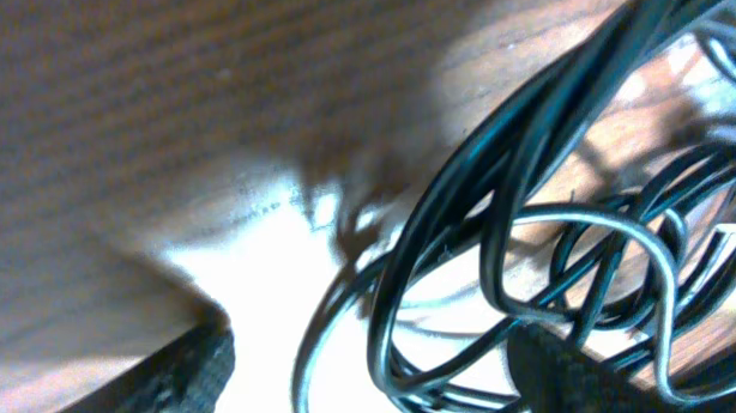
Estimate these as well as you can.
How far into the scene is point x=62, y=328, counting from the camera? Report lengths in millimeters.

80 millimeters

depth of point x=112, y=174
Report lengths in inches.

2.7 inches

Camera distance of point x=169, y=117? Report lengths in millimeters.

67 millimeters

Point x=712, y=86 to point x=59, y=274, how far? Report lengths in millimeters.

170 millimeters

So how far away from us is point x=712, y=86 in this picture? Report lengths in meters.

0.111 meters

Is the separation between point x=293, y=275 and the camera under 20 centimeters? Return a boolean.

True

